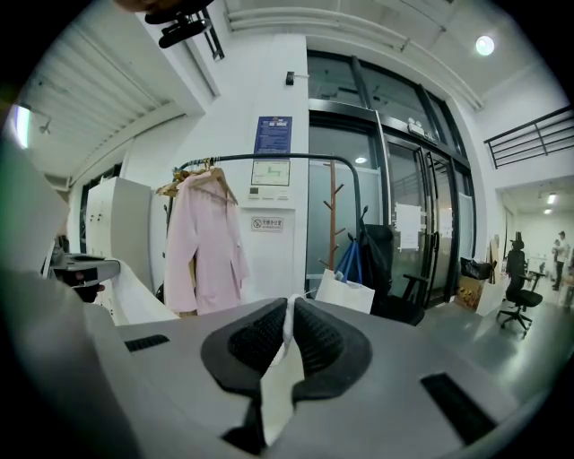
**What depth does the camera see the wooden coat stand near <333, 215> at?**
923 millimetres.

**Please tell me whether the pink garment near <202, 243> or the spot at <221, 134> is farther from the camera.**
The spot at <221, 134>.

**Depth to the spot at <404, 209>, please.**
1402 millimetres.

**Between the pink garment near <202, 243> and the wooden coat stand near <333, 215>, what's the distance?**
799 millimetres.

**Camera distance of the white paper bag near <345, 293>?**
540 millimetres.

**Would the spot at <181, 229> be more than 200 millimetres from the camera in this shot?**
Yes.

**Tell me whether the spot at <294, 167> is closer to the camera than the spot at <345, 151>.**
Yes.

